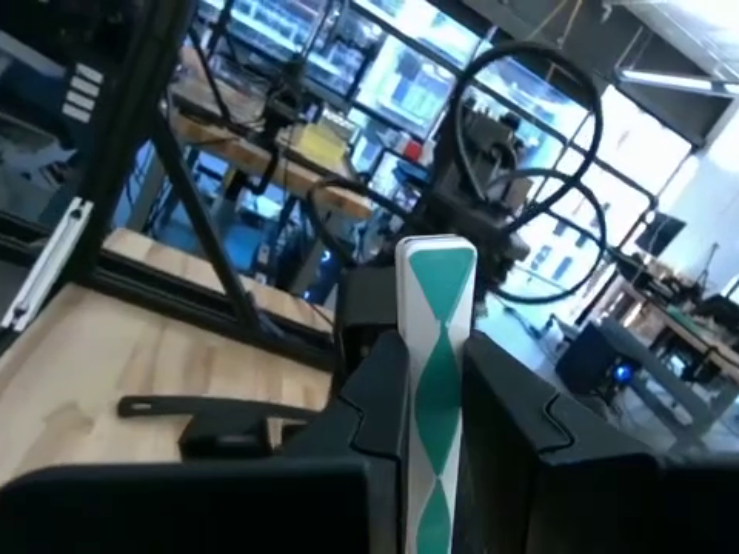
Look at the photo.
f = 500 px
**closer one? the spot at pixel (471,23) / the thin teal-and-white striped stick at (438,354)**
the thin teal-and-white striped stick at (438,354)

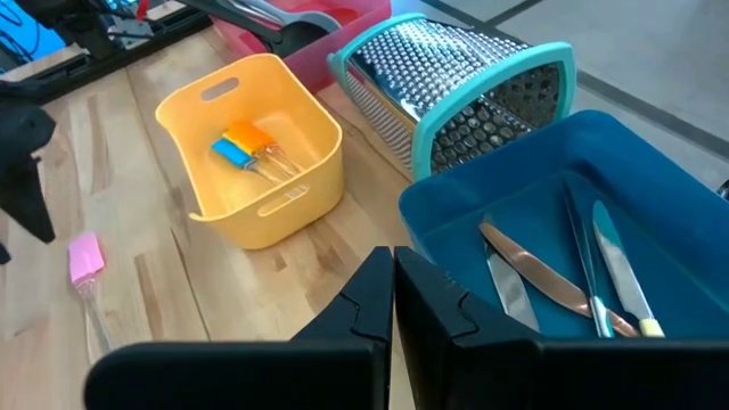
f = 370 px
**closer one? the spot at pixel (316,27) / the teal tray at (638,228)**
the teal tray at (638,228)

